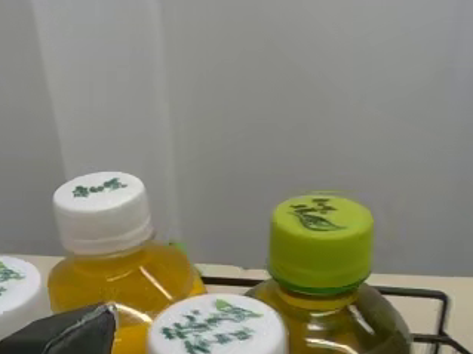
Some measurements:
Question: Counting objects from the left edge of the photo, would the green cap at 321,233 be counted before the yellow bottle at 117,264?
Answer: no

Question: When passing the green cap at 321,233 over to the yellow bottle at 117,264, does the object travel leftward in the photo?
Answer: yes

